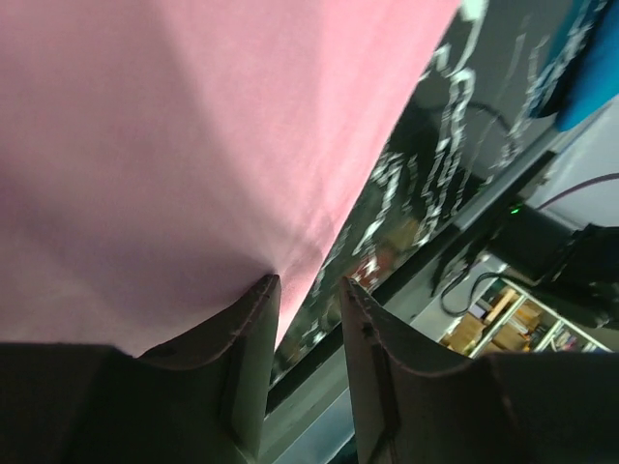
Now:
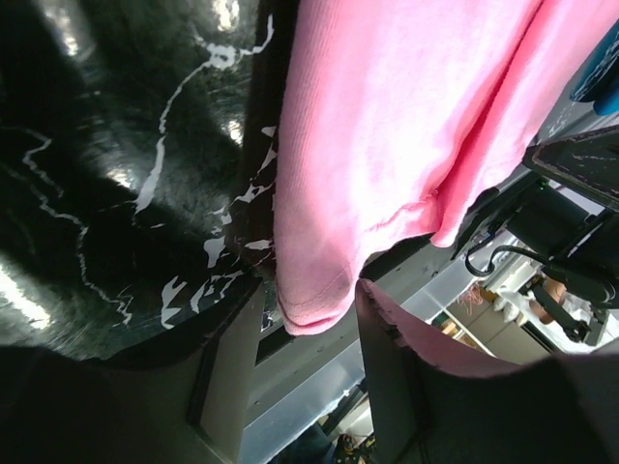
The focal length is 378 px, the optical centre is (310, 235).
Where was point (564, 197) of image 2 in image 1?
[543, 216]
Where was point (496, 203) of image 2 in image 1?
[464, 238]
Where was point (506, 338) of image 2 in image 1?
hidden
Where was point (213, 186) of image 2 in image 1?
moved
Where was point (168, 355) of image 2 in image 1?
on the gripper
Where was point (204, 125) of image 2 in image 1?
moved
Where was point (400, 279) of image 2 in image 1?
hidden
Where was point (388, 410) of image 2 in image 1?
on the gripper
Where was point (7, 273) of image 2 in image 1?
out of view
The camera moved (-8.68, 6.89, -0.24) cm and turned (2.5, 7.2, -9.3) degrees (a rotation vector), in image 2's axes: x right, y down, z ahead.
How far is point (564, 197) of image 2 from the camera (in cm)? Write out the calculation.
In image 1: (543, 216)
Lens distortion: small
Corrected for the turn = (543, 216) rotated by (-2.5, -7.2, 9.3) degrees = (481, 265)
Parallax in x = 481 - 564 = -83 px
Pixels from centre = 481 - 310 = 171 px
Depth = (focal length · move right - pixels from centre · move ahead) / parallax = (378 · (-8.68) - 171 · (-0.24)) / (-83) = (-3281.04 - (-41.04)) / (-83) = -3240 / (-83) = 39.0 cm
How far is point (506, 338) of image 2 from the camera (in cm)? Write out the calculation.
In image 1: hidden, so can't triangulate
Depth by eye ≈ 462.7 cm
